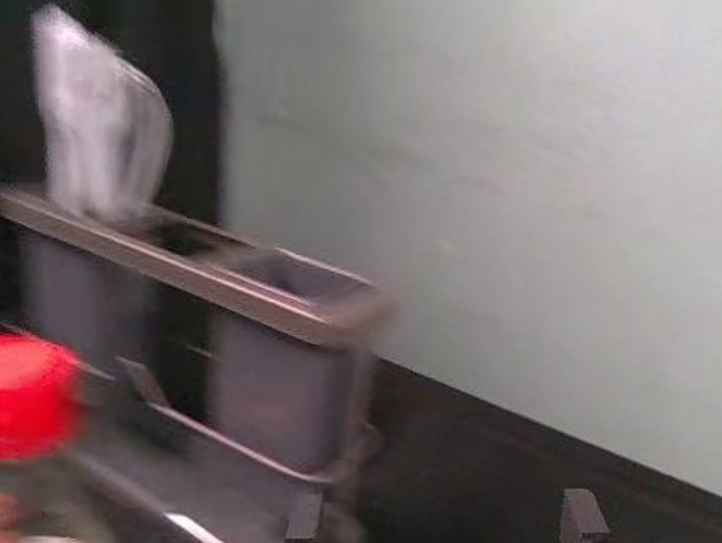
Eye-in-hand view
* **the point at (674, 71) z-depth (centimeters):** 63.8
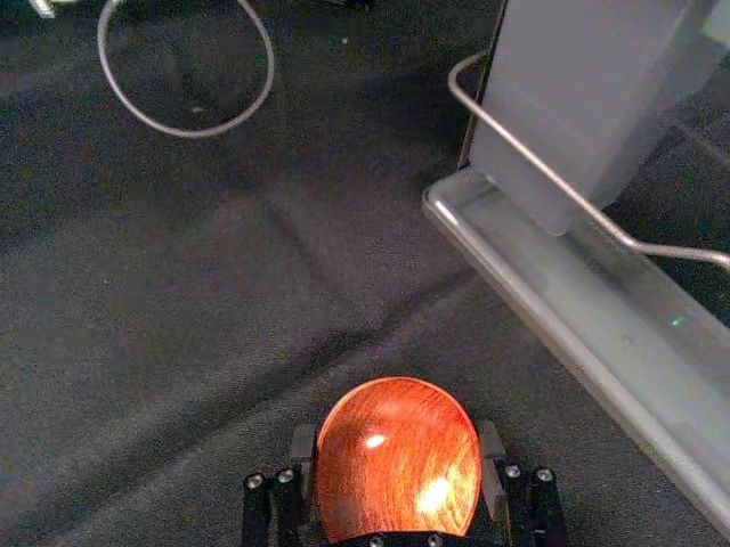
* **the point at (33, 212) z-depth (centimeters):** 25.1
